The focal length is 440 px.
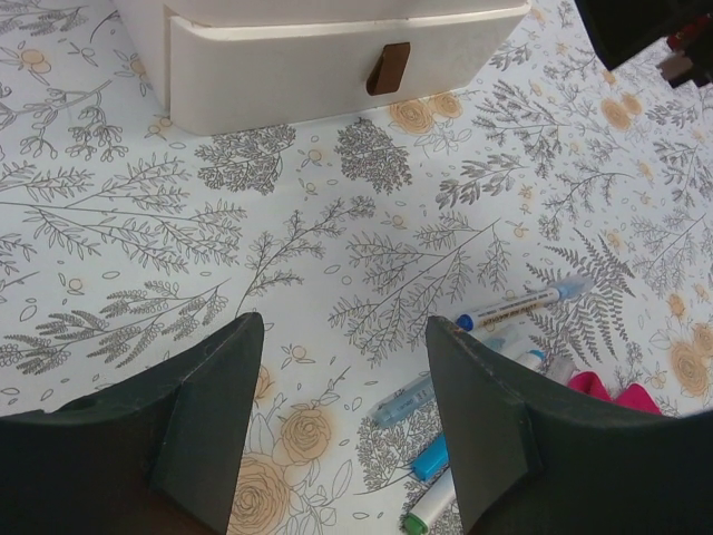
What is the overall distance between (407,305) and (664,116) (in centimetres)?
43.7

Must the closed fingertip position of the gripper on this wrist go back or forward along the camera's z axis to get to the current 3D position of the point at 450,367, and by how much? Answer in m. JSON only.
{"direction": "back", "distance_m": 0.032}

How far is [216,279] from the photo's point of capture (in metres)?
0.245

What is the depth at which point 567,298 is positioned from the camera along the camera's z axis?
13.29 inches

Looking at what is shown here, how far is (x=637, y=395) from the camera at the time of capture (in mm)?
314

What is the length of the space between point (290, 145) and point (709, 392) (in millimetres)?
393

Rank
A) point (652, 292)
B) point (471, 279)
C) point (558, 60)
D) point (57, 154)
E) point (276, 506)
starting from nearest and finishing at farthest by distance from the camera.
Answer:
point (276, 506) < point (57, 154) < point (471, 279) < point (652, 292) < point (558, 60)

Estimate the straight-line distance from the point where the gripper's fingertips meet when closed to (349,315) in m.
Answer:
0.118

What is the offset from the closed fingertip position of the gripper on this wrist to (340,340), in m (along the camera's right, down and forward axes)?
(-0.003, 0.023, 0.110)

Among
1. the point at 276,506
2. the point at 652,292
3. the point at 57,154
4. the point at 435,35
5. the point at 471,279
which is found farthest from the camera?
the point at 652,292

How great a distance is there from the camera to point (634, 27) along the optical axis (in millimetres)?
140

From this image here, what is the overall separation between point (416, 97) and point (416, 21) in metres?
0.087

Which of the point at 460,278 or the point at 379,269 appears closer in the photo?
the point at 379,269

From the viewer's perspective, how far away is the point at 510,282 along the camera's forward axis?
0.323 meters

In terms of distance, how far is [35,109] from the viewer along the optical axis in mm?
241

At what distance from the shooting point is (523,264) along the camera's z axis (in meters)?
0.334

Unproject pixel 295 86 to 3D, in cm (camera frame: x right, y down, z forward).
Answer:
(-3.2, -11.2, 26.4)

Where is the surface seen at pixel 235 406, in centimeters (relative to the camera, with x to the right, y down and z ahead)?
(-3.0, 3.6, 11.7)

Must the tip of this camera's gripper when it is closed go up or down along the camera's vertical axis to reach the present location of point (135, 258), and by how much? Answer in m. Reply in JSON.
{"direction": "up", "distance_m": 0.025}

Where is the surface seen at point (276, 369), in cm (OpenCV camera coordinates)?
(-3.9, 5.4, 24.0)

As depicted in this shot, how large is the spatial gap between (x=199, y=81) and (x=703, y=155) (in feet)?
1.829

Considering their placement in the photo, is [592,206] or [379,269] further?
[592,206]

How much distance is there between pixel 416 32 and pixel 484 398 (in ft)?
0.810

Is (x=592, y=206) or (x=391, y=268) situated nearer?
(x=391, y=268)

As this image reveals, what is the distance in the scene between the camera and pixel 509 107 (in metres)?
0.396

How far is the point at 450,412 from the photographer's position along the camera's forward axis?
118mm

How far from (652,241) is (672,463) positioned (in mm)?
444
